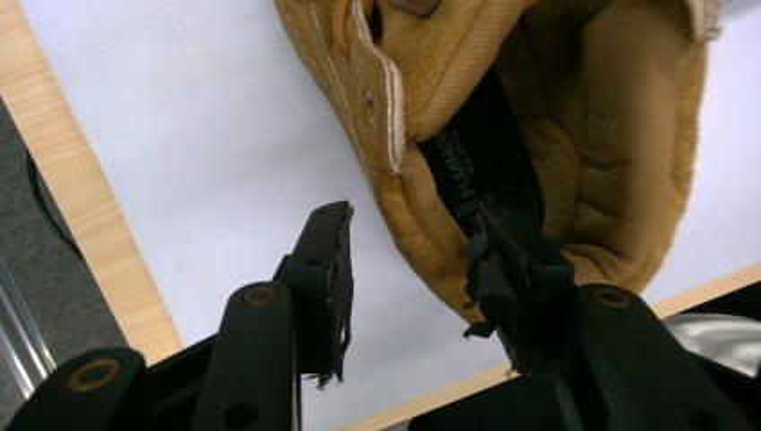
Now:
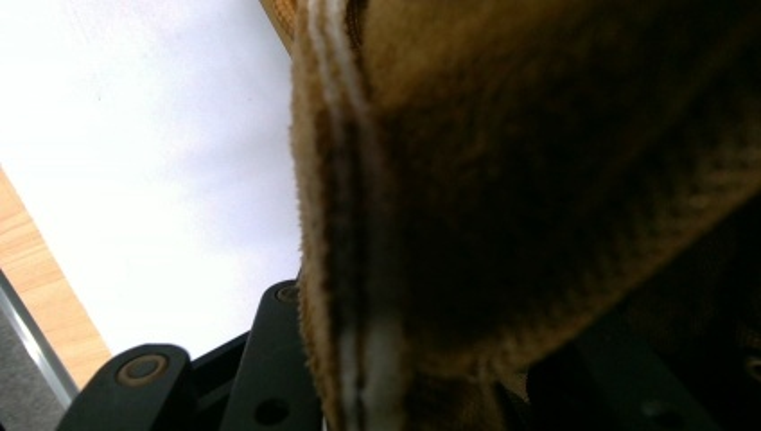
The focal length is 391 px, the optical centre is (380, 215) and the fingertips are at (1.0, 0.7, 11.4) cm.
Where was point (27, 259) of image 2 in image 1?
[107, 240]
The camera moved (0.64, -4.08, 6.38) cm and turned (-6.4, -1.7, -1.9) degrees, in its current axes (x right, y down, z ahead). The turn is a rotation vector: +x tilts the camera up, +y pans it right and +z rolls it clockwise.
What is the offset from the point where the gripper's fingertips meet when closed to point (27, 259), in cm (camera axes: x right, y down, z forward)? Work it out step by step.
Same point in image 1: (107, 240)
Lens distortion: small
Without the rotation = (107, 240) rotated by (6.4, 1.7, 1.9) degrees = (124, 188)
Parallax in x = 124 - 27 = 97 px
Pixels from centre = 124 - 380 = -256 px
Depth = (focal length * move right - pixels from centre * move ahead) / parallax = (391 * 0.64 - (-256) * 6.38) / 97 = (250.24 - (-1633.28)) / 97 = 1883.52 / 97 = 19.4 cm
Right of the camera ≈ -17.7 cm
Down from the camera ≈ 2.2 cm
From the fingertips = (right, down, depth) - fingertips = (-17.7, 2.2, 19.4) - (1.0, 0.7, 11.4) = (-18.7, 1.5, 8.0) cm
Between the fingers? no
